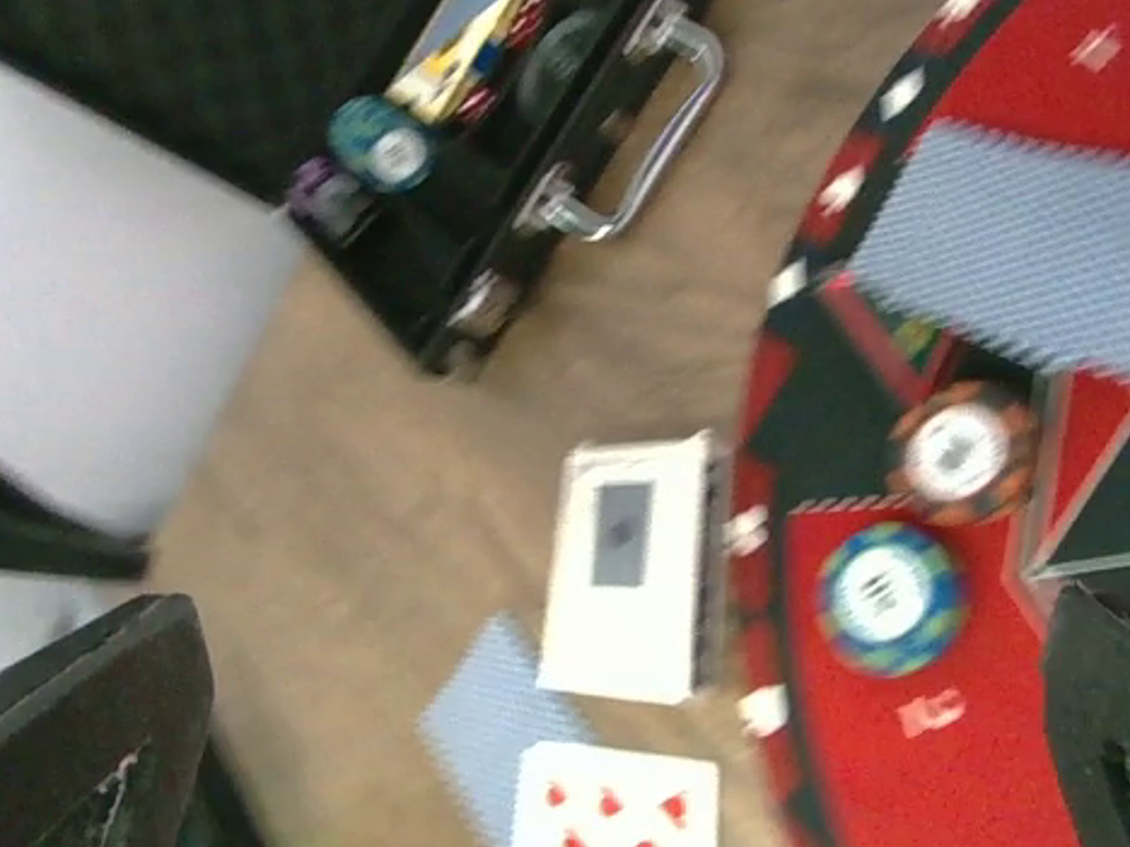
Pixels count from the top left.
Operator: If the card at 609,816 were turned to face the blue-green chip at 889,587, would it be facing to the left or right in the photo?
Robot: Right
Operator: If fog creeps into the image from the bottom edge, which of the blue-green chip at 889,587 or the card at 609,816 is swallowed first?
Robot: The card
